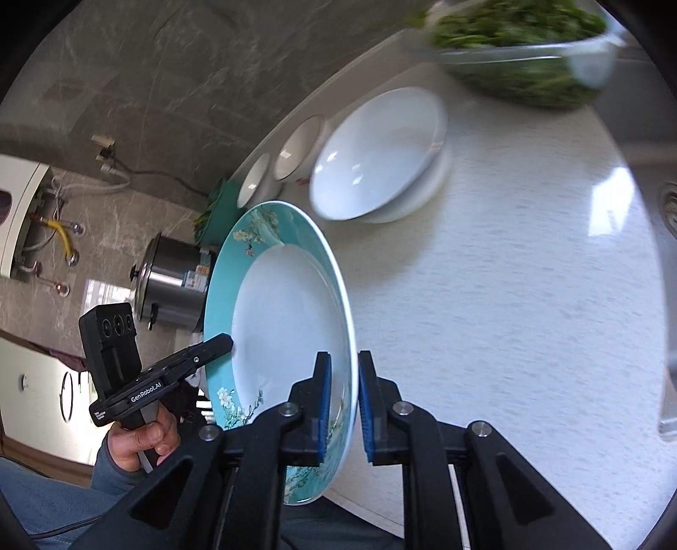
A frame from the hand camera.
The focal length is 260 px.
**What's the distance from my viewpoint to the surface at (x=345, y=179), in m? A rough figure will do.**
0.27 m.

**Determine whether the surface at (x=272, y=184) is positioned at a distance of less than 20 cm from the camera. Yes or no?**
No.

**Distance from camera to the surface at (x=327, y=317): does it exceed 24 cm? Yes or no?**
No.

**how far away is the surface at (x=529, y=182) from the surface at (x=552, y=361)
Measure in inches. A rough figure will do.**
5 in.

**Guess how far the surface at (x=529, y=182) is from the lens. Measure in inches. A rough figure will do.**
6 in.

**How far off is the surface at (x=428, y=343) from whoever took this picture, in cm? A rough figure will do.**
20 cm.

